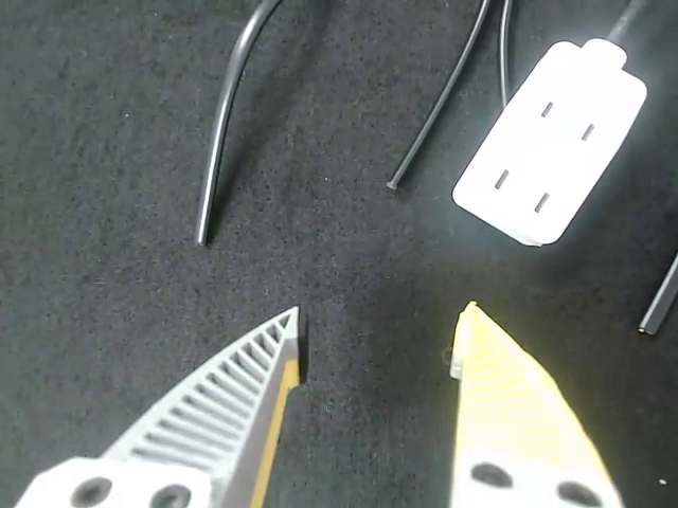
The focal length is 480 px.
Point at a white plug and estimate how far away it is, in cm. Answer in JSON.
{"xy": [558, 132], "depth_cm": 12.7}
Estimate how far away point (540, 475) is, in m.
0.074
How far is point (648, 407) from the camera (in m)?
0.138
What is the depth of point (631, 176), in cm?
14.5
